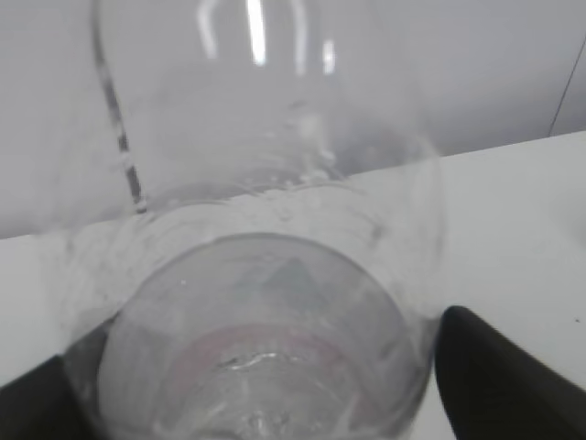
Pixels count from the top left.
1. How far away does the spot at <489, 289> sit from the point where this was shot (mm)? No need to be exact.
270 mm
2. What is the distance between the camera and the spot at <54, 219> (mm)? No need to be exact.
317 mm
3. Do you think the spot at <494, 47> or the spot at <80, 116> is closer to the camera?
the spot at <80, 116>
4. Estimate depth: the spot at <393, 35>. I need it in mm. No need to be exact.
332 mm
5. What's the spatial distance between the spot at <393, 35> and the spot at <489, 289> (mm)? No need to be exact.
190 mm
